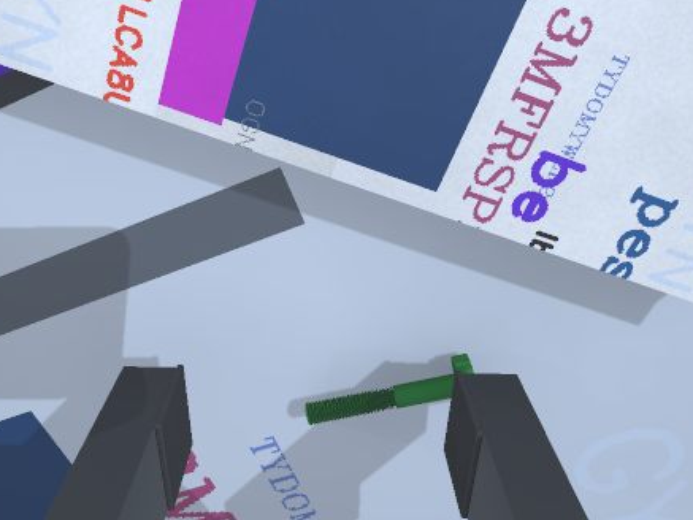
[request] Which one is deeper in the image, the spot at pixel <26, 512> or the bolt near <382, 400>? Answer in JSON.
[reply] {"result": "spot at pixel <26, 512>"}
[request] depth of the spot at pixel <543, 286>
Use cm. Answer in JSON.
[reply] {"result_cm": 13.9}
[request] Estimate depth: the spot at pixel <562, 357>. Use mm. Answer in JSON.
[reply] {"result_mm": 149}
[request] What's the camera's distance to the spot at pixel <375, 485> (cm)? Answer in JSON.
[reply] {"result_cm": 16.7}
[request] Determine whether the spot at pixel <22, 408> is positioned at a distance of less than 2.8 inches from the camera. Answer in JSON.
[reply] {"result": false}
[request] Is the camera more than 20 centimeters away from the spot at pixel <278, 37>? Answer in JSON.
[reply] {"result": false}
